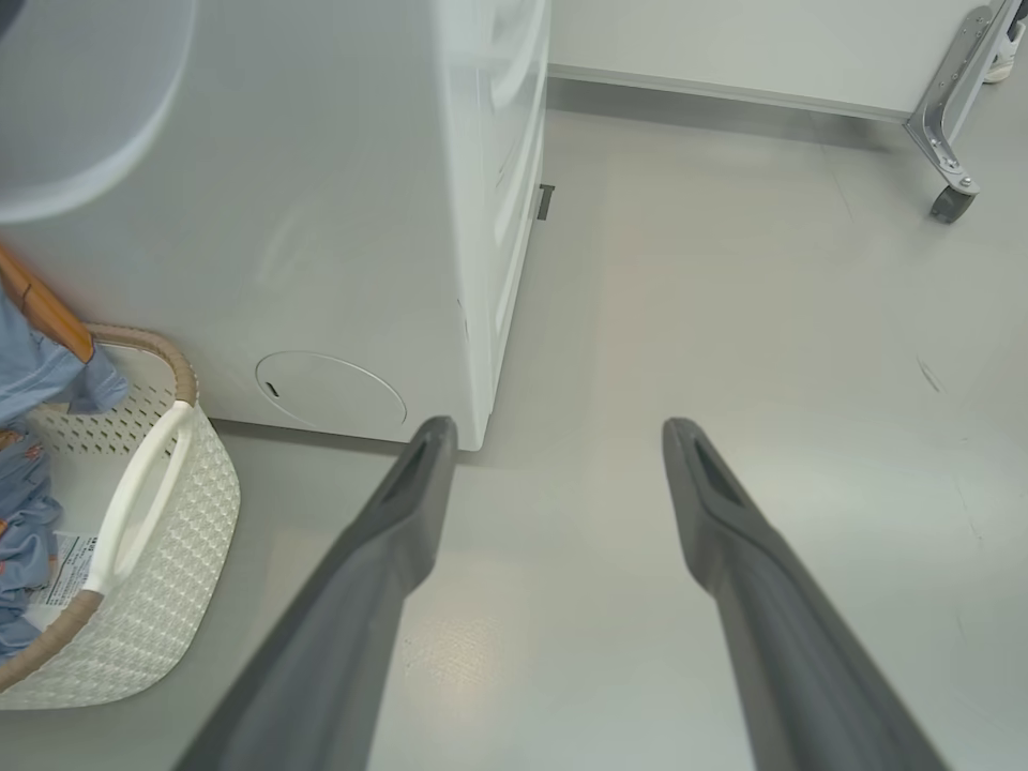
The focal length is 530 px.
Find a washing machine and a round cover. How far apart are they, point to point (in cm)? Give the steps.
Washing machine: pixel (336, 215), depth ≈ 25.5 cm
Round cover: pixel (331, 389), depth ≈ 37.2 cm
Difference in the image plane ≈ 9.1 cm
Depth difference = 37.2 - 25.5 = 11.7 cm
Distance = √(difference in the image plane² + depth difference²) = √(9.1² + 11.7²) = 14.8 cm
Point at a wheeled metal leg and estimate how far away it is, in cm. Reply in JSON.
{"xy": [952, 127], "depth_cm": 78.9}
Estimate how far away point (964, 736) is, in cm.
34.4
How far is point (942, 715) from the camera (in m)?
0.35
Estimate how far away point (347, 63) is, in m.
0.20
